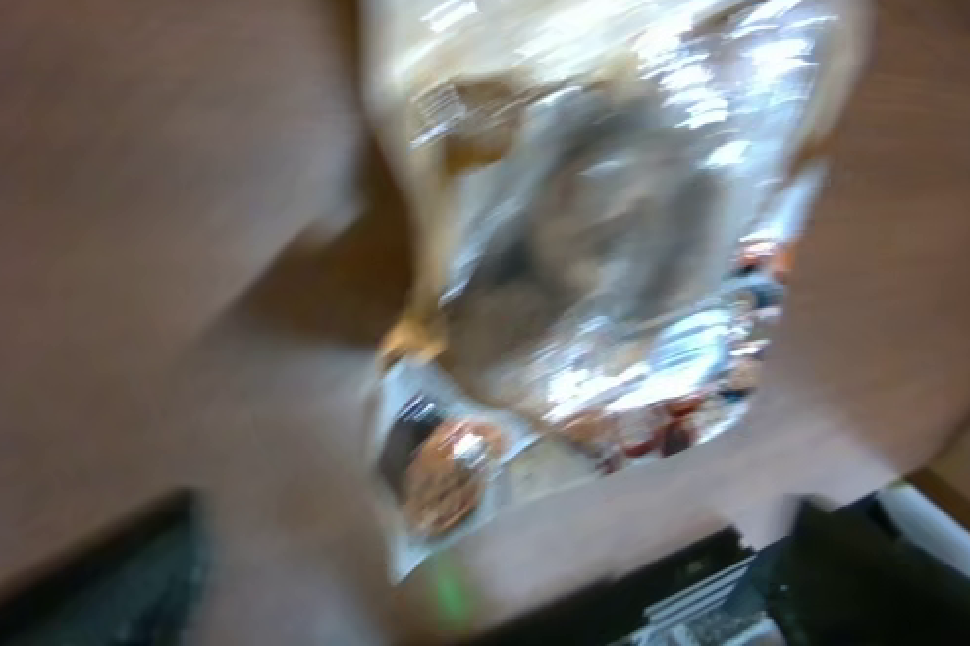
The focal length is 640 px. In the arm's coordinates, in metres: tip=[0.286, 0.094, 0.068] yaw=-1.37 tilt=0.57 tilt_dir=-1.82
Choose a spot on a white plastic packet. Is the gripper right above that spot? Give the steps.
White plastic packet: at (611, 75)
Spot straight below the gripper: (330, 261)
Error right in the image ≈ 0.069 m
Error up in the image ≈ 0.035 m
Image right, in the arm's axes = (cos(yaw), sin(yaw)) = (cos(-1.37), sin(-1.37)) = (0.199, -0.980)
Image up, in the arm's axes = (-sin(yaw), cos(yaw)) = (0.980, 0.199)
Move = error right × image right + error up × image up = 0.069 × (0.199, -0.980) + 0.035 × (0.980, 0.199) = (0.048, -0.061) m
New position = tip + move = (0.286, 0.094) + (0.048, -0.061) = (0.334, 0.033) m
Distance to move = √(0.048² + (-0.061)²) = 0.078 m
Lined up (within 0.02 m)? 0.078 ≥ 0.02, so no
